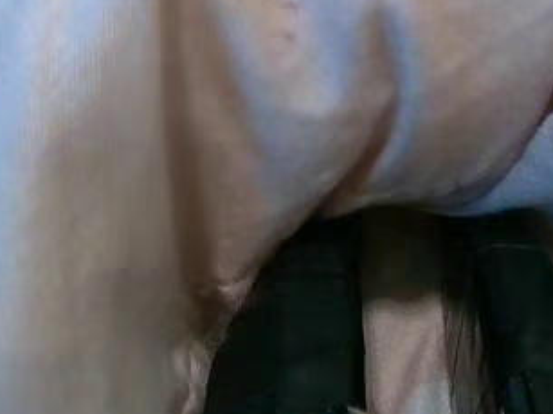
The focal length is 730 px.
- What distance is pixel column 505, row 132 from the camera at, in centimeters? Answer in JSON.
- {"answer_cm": 7.3}
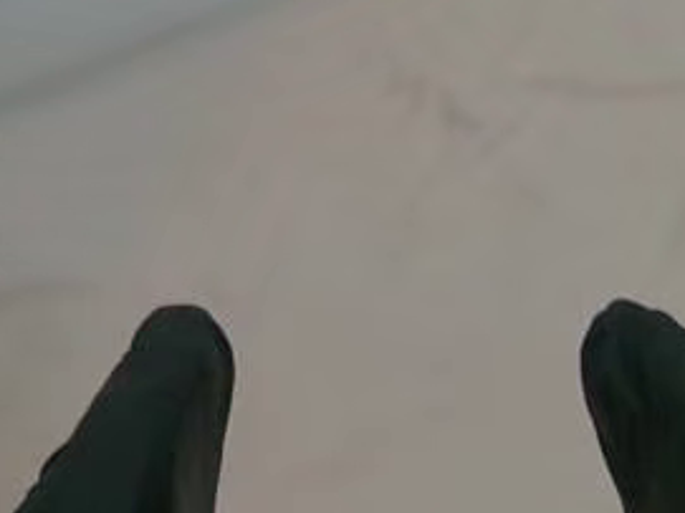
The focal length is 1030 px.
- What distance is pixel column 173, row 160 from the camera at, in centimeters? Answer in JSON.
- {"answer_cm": 87.0}
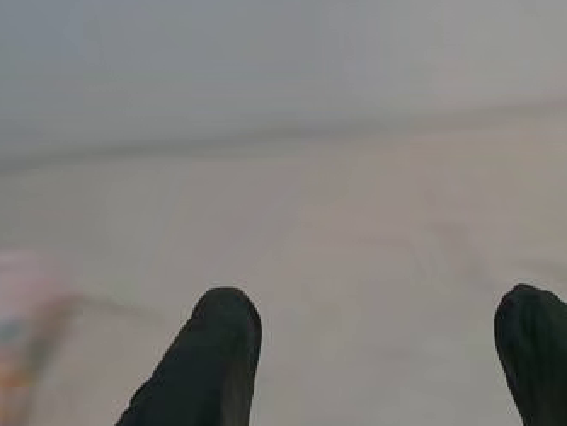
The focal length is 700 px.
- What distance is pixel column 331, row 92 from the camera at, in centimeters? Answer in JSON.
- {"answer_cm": 95.3}
